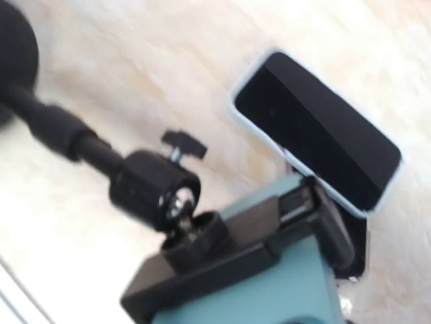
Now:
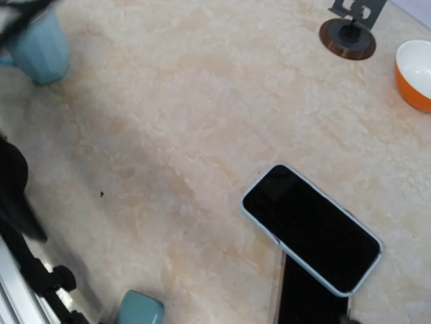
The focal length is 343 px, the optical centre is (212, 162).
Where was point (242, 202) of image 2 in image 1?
[234, 102]
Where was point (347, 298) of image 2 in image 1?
[365, 218]
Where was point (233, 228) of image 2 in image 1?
[220, 136]
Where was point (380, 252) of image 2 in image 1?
[401, 160]
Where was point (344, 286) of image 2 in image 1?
[364, 204]
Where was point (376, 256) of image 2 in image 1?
[397, 166]
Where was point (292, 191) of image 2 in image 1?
[295, 85]
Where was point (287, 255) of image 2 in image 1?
[293, 167]
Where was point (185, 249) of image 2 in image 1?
hidden
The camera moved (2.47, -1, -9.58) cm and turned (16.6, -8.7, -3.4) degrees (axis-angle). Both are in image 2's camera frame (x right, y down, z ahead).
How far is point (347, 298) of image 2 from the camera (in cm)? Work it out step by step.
Same point in image 1: (365, 218)
Lens distortion: too large to triangulate
Depth by eye ≈ 32.0 cm
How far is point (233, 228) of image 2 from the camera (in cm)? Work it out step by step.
Same point in image 1: (220, 136)
Lens distortion: small
With the camera's turn undone = (220, 136) rotated by (-16.6, 8.7, 3.4) degrees = (272, 239)
Parallax in x = 272 − 233 = 39 px
Pixels from centre = 272 − 212 = 60 px
Depth = (focal length × move right − pixels from centre × move ahead) ÷ parallax = (343 × 2.47 − 60 × (-9.58)) ÷ 39 = (847.21 − (-574.8)) ÷ 39 = 1422.01 ÷ 39 = 36.5 cm
